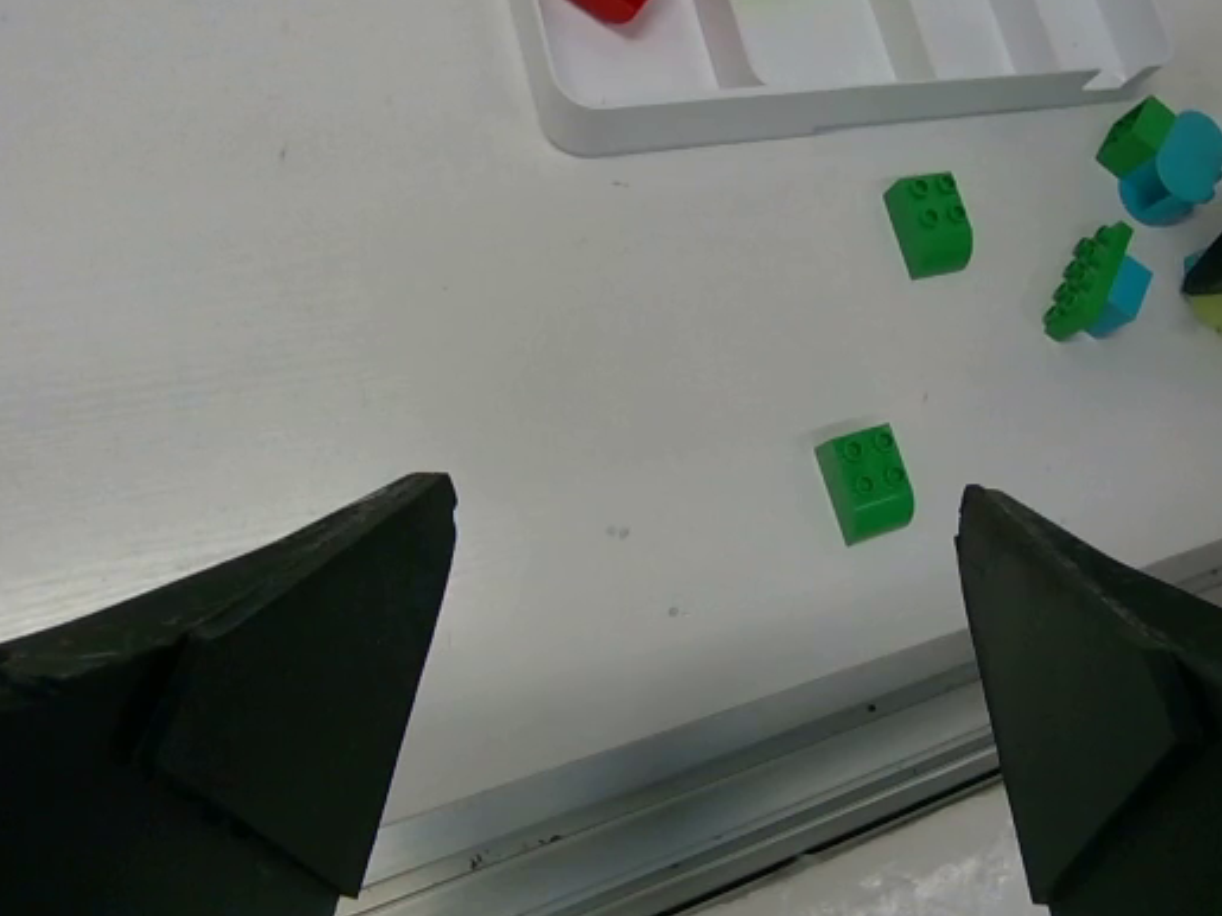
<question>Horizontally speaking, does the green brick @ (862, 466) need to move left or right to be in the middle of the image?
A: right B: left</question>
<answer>B</answer>
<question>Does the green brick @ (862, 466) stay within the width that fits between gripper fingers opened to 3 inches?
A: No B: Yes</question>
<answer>B</answer>
